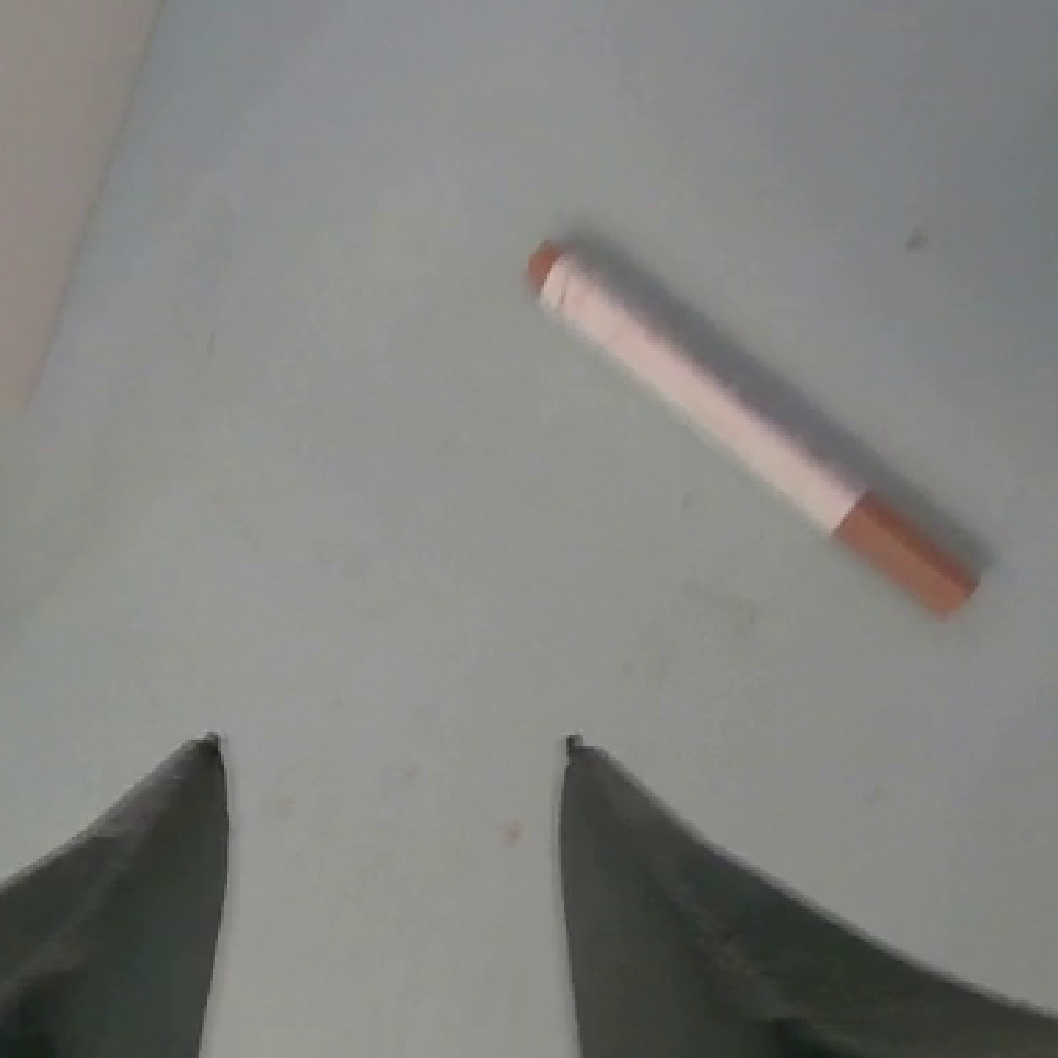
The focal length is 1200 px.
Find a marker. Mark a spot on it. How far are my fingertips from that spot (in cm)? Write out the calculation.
Where the fingertips would meet: pixel (392, 765), depth ≈ 14.9 cm
Marker: pixel (854, 517), depth ≈ 25.8 cm
Ahead = object depth - fingertip depth = 25.8 - 14.9 = 10.9 cm
Right of the fingertips ≈ 9.9 cm
Down from the fingertips ≈ -4.1 cm
Straight-line distance = √(ahead² + right² + down²) = √(10.9² + 9.9² + (-4.1)²) = 15.3 cm
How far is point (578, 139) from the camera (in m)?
0.285
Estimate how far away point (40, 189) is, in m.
0.283
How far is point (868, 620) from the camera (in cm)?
26.3
